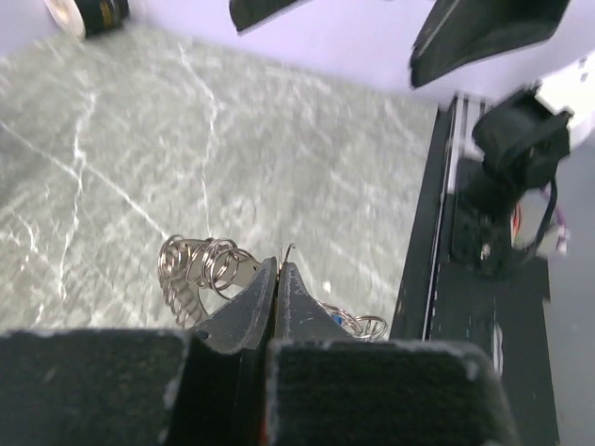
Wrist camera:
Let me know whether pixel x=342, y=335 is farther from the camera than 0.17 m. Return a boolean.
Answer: false
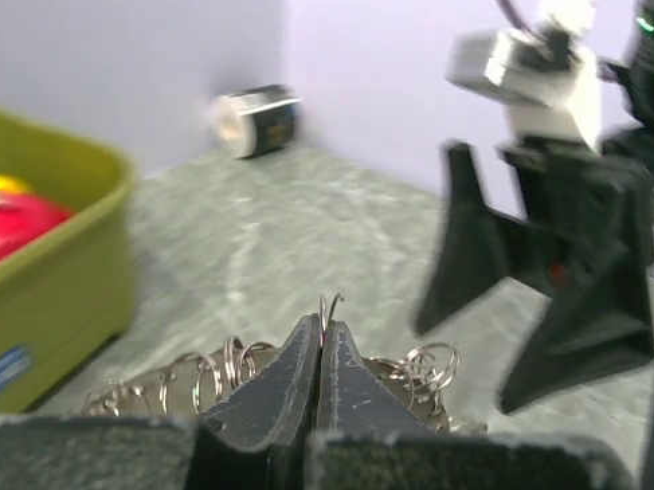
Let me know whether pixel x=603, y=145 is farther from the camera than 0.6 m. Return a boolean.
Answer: false
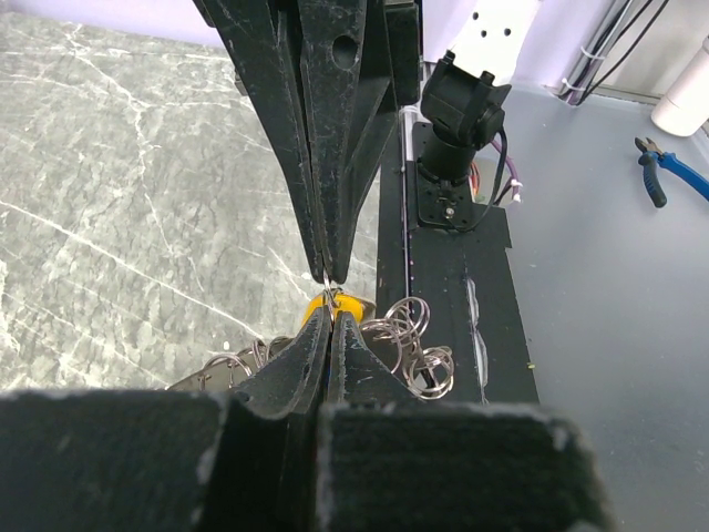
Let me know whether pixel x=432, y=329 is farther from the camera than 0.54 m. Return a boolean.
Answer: false
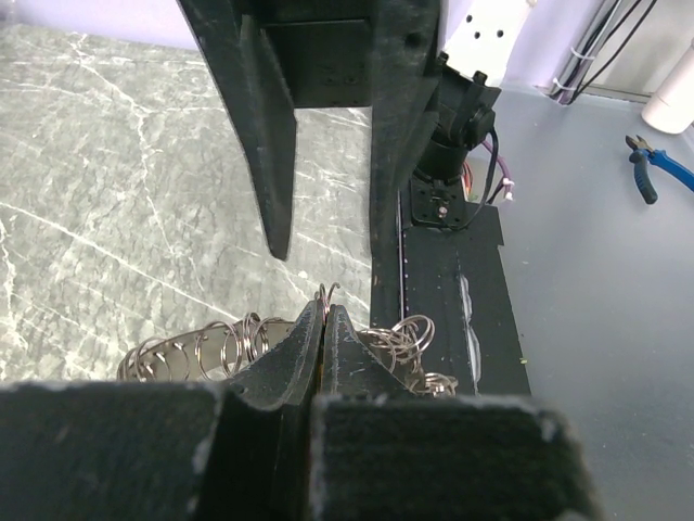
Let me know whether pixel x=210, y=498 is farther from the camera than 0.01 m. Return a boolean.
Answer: true
